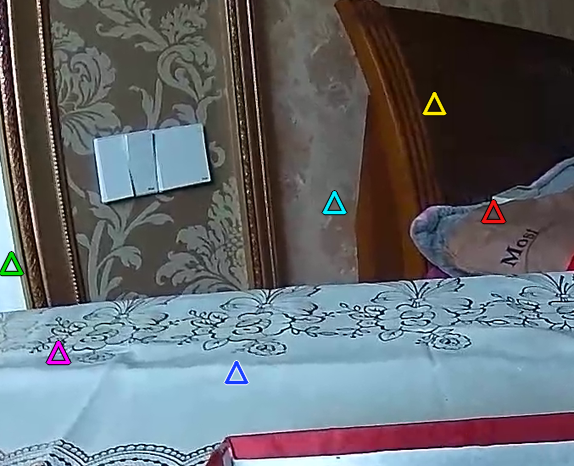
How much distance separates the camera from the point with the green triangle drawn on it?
Depth: 79.4 cm.
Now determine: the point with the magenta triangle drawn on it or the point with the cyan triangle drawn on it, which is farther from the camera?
The farther one is the point with the cyan triangle drawn on it.
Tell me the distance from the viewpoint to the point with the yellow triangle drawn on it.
The point with the yellow triangle drawn on it sits about 119.3 cm away.
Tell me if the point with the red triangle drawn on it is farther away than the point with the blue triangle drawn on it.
yes
